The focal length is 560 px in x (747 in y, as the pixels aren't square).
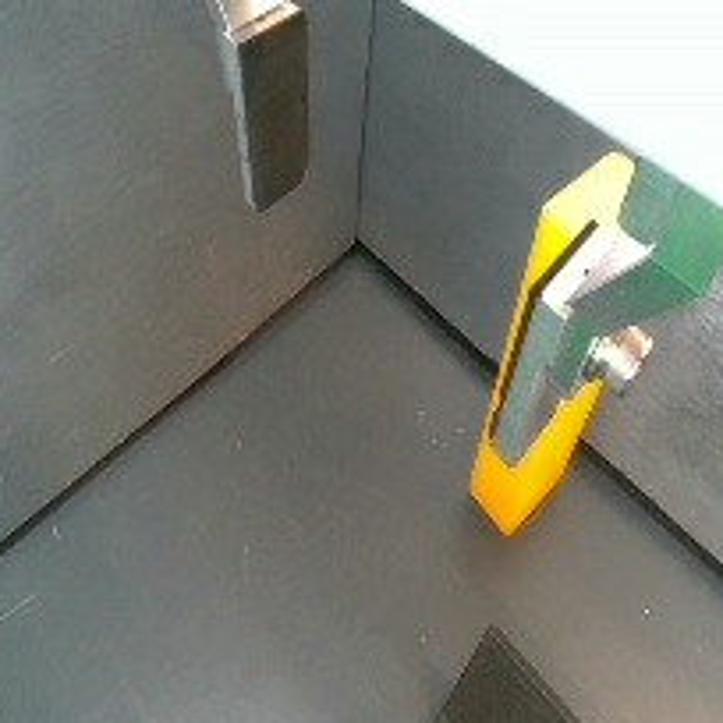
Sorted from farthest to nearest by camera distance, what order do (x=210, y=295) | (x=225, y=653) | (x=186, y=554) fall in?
(x=210, y=295) → (x=186, y=554) → (x=225, y=653)

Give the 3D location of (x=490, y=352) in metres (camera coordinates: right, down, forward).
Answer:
(0.084, -0.004, 0.363)

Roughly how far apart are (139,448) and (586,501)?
265 millimetres

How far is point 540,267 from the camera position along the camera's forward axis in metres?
0.219

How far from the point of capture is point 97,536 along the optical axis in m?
0.300

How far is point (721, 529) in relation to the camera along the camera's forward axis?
0.295 meters

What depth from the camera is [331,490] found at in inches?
12.60

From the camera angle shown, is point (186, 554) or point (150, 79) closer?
point (186, 554)

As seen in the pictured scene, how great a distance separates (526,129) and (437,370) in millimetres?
128

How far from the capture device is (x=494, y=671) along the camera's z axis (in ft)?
0.797

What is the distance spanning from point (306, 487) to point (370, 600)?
0.063 metres

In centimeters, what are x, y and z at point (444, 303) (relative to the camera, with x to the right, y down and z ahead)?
(5.7, -3.0, 38.3)

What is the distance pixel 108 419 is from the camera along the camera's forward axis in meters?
0.319

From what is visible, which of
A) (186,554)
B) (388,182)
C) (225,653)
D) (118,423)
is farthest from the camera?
(388,182)

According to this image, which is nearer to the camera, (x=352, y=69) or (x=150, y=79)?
(x=150, y=79)

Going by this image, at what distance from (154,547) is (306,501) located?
0.086 m

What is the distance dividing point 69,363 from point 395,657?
0.216 meters

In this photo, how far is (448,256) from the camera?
0.385m

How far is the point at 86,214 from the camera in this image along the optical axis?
31.3 centimetres

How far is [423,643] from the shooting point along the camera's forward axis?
0.911 feet

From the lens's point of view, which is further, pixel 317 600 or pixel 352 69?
pixel 352 69

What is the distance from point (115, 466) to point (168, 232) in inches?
4.35

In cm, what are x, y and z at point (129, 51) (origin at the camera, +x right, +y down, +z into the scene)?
(-13.6, -13.6, 32.6)
